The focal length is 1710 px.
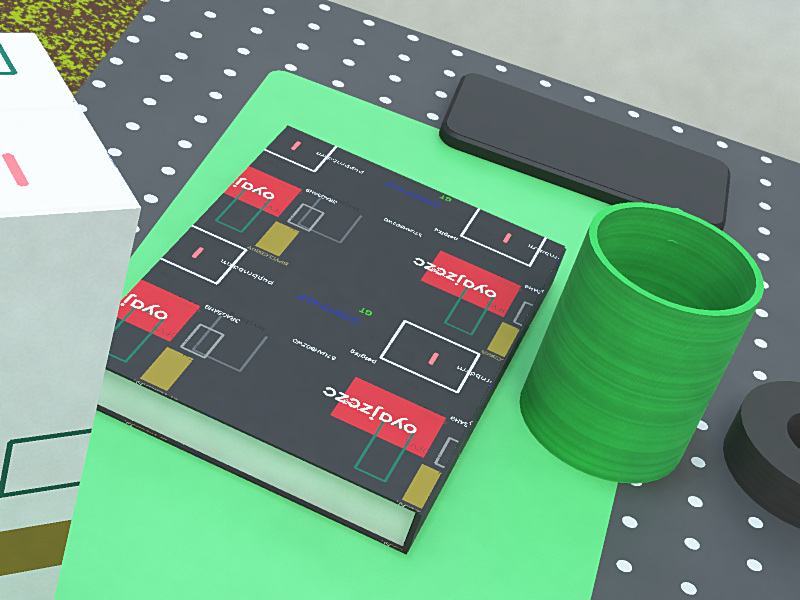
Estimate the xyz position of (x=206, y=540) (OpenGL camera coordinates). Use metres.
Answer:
(-0.064, -0.080, -0.566)

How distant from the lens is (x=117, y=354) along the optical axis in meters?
0.597

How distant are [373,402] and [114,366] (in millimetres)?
93

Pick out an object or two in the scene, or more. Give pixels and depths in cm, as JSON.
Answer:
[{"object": "mug", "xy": [637, 346], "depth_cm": 61.2}]

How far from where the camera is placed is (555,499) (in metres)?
0.631

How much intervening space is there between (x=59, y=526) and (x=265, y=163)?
13.25 inches

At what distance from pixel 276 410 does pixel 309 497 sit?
3.2 centimetres

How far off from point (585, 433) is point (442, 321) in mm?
72

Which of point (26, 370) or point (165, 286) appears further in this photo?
point (165, 286)

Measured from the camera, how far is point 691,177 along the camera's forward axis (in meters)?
0.837

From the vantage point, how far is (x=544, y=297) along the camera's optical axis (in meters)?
0.729

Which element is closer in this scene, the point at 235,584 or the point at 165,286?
the point at 235,584

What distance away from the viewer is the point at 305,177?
72.0 centimetres

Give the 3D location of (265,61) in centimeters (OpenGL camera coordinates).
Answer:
(-6.5, 11.6, -83.1)

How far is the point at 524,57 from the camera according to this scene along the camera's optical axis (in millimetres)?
1021

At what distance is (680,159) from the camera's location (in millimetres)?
849

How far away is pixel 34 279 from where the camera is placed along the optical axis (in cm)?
35.0

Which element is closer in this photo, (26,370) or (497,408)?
(26,370)
